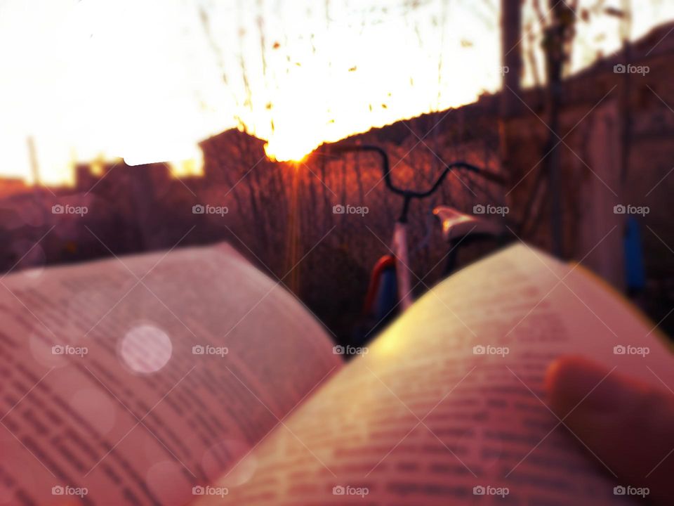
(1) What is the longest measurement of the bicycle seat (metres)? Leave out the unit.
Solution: 0.24
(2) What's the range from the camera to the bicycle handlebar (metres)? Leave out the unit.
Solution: 2.21
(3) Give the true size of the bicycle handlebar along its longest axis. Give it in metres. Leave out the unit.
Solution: 0.60
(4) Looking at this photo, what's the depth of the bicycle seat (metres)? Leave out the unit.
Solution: 2.19
